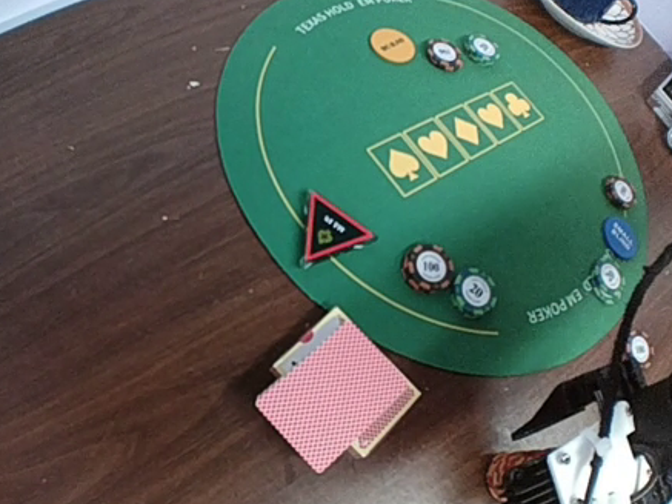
- For this image, determine the depth of the spot at pixel (x=228, y=162). Reply in plain English.
- The spot at pixel (x=228, y=162) sits about 0.423 m away.
- For this image, determine the depth of the spot at pixel (x=554, y=172). Reply in plain English.
- The spot at pixel (x=554, y=172) sits about 0.512 m away.
- For this image, determine the depth of the spot at pixel (x=403, y=281). Reply in plain English.
- The spot at pixel (x=403, y=281) sits about 0.418 m away.
- For this image, determine the depth of the spot at pixel (x=237, y=248). Reply in plain English.
- The spot at pixel (x=237, y=248) sits about 0.397 m away.
- For this image, determine the depth of the spot at pixel (x=73, y=198). Reply in plain English.
- The spot at pixel (x=73, y=198) sits about 0.380 m away.
- For this image, determine the depth of the spot at pixel (x=219, y=114). Reply in plain English.
- The spot at pixel (x=219, y=114) sits about 0.441 m away.
